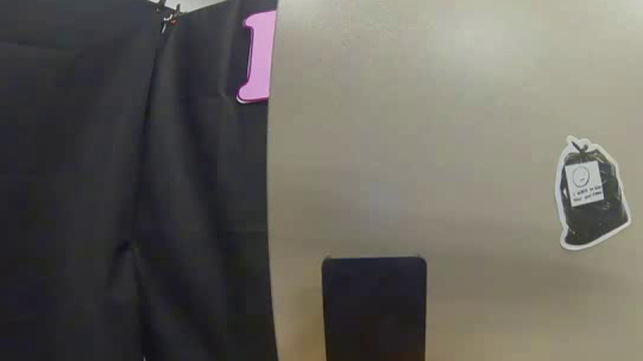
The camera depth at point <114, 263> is 0.985 meters.
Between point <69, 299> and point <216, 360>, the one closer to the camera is point <69, 299>.
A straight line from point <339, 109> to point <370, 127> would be 0.015 meters long.
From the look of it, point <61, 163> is 0.923 meters from the camera.
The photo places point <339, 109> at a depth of 0.151 meters.
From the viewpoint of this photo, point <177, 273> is 1.045 meters away.
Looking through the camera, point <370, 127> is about 0.147 meters away.
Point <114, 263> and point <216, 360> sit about 0.452 meters from each other.
